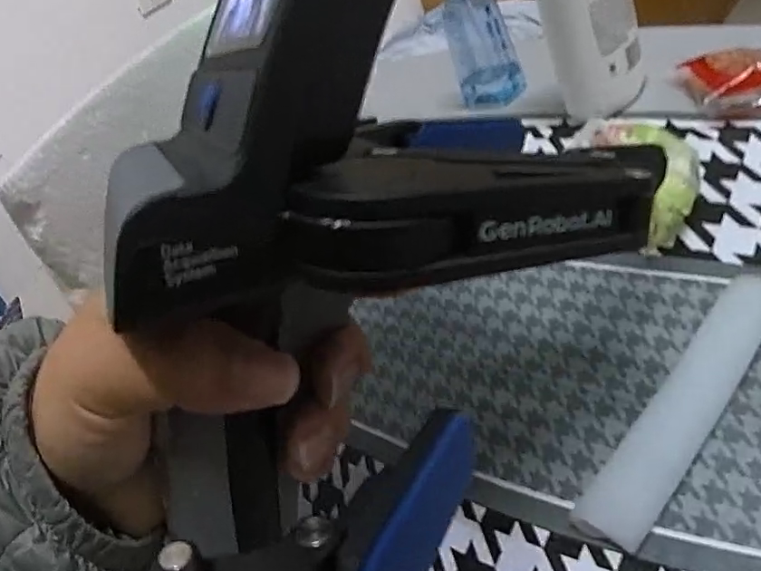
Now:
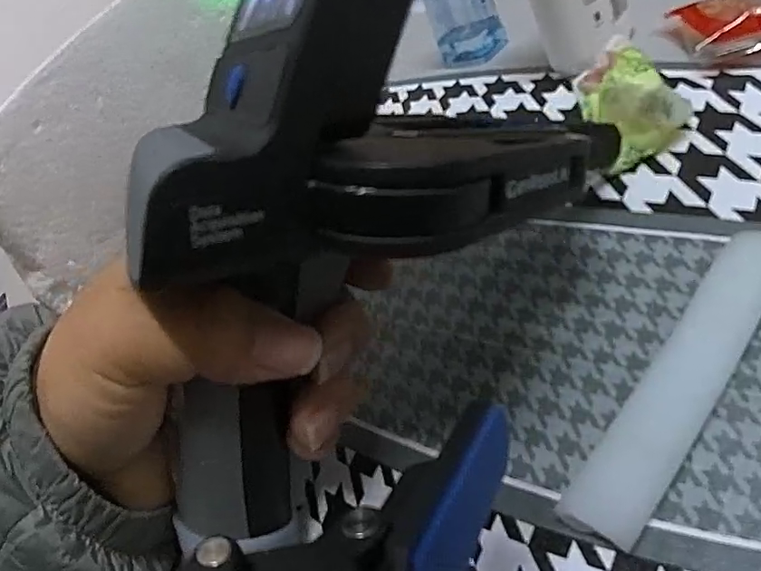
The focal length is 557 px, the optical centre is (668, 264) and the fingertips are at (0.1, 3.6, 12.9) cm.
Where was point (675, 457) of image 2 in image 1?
[677, 473]
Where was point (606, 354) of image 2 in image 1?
[617, 382]
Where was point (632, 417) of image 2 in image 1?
[639, 437]
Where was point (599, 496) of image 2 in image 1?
[608, 505]
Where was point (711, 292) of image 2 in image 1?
[712, 328]
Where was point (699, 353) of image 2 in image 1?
[701, 382]
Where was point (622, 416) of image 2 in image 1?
[630, 436]
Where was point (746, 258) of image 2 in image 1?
[745, 299]
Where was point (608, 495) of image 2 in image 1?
[617, 504]
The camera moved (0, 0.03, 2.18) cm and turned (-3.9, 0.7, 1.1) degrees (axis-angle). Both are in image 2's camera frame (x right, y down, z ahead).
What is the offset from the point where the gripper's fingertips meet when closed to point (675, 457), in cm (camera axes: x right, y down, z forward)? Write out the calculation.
Match in image 1: (677, 473)
Lens distortion: too large to triangulate
Depth ~ 14.2 cm
Right of the camera ~ 0.2 cm
Down from the camera ~ 5.1 cm
Offset = (right, down, depth) - fingertips = (0.2, 5.1, 14.2) - (0.1, 3.6, 12.9) = (0.1, 1.5, 1.3) cm
Between the fingers? maybe
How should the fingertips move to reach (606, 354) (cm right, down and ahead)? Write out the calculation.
Match in image 1: (617, 382)
Lens distortion: too large to triangulate
Depth ~ 17.7 cm
Right of the camera = (x - centre x) * depth / focal length = (606 - 668) * 17.7 / 557 = -2.0 cm
Down from the camera = (y - centre y) * depth / focal length = (354 - 264) * 17.7 / 557 = 2.9 cm
Offset = (right, down, depth) - fingertips = (-2.0, 2.9, 17.7) - (0.1, 3.6, 12.9) = (-2.1, -0.7, 4.8) cm
Between the fingers? no
